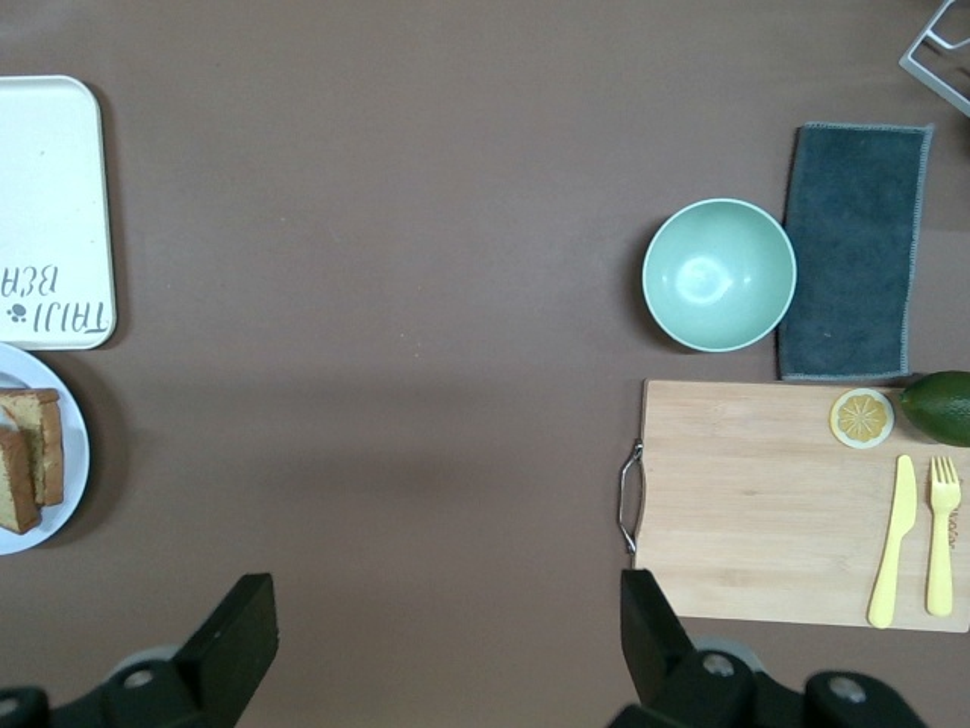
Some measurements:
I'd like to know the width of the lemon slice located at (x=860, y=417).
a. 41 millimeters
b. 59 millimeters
b
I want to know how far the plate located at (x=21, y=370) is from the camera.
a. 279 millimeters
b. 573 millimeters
b
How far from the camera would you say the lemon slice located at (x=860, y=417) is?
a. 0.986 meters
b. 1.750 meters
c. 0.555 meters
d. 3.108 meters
c
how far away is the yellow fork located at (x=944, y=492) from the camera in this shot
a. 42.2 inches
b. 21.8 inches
b
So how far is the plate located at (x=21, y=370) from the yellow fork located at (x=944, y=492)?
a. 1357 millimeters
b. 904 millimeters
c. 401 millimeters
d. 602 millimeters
b
